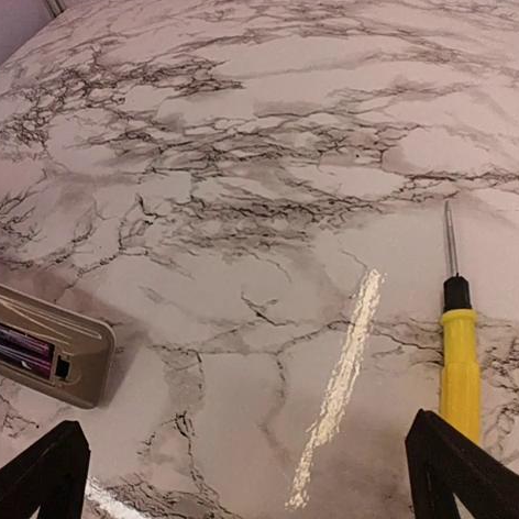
forward gap from the jaw tips along the approach axis to the yellow handle (mm) ... 36
side offset from the fingertips to the yellow handle (mm; count left as positive) ... -92
